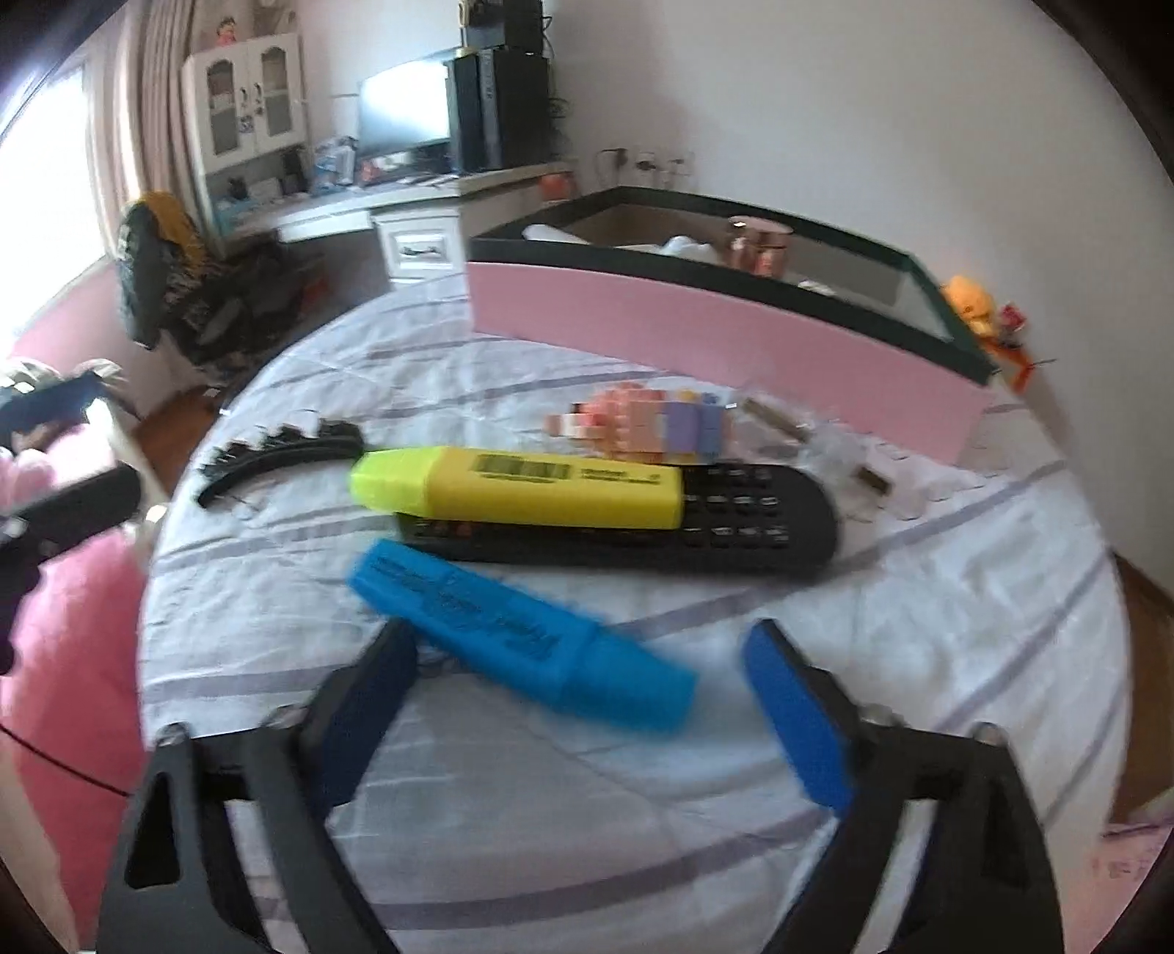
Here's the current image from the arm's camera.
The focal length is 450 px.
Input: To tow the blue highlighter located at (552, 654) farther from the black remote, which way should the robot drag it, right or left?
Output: left
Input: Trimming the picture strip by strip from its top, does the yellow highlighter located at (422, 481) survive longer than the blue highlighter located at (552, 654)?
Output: no
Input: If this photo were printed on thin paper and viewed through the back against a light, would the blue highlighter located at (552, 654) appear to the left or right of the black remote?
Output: right
